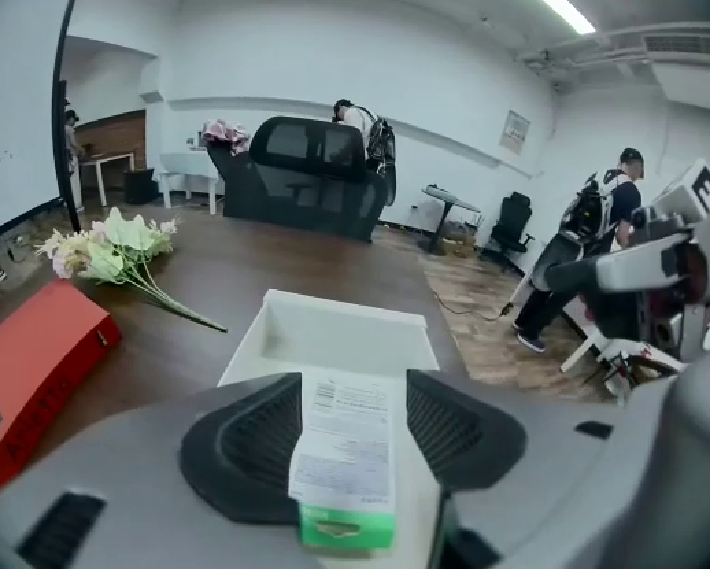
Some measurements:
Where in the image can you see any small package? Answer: (x=347, y=444)
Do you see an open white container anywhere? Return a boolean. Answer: True
